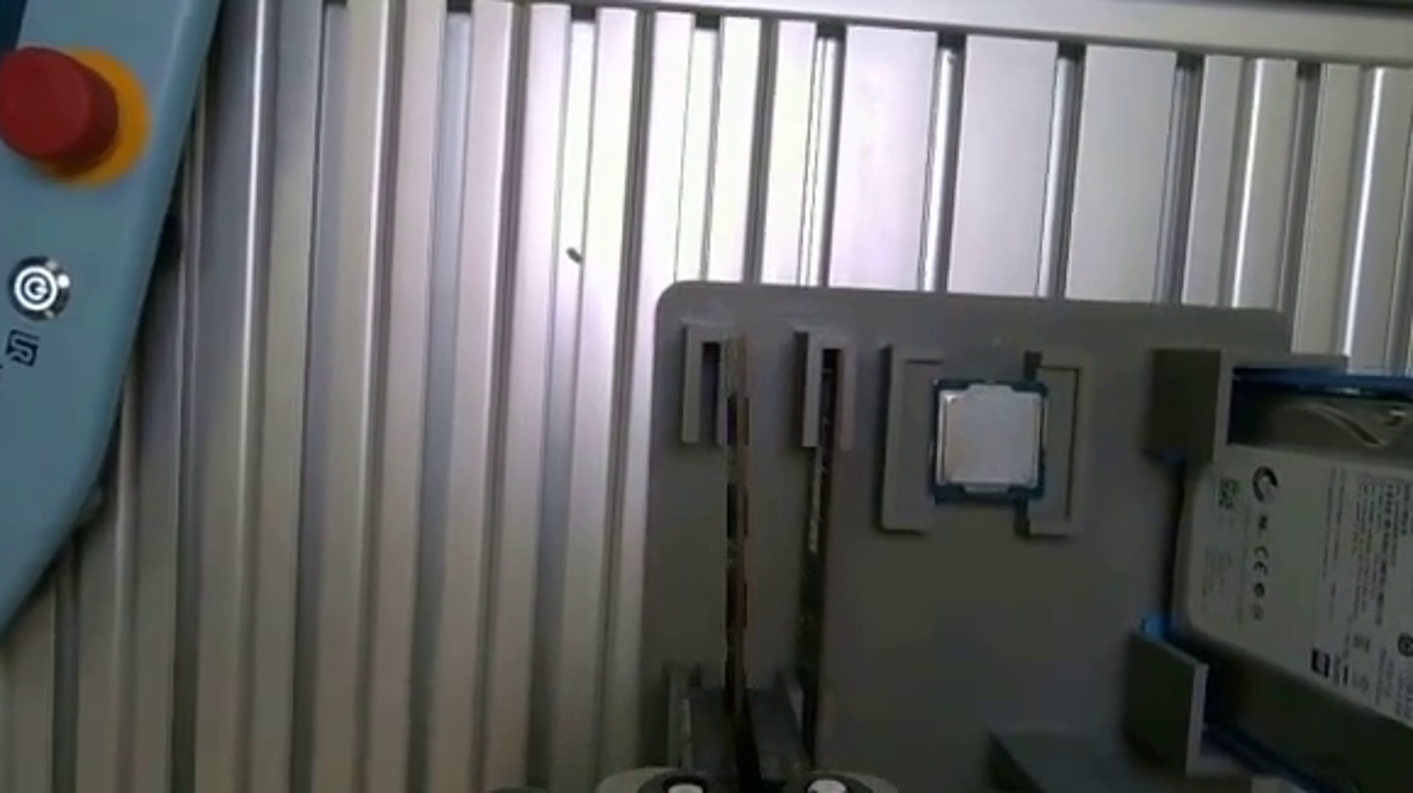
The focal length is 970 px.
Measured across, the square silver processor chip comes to 3 cm.
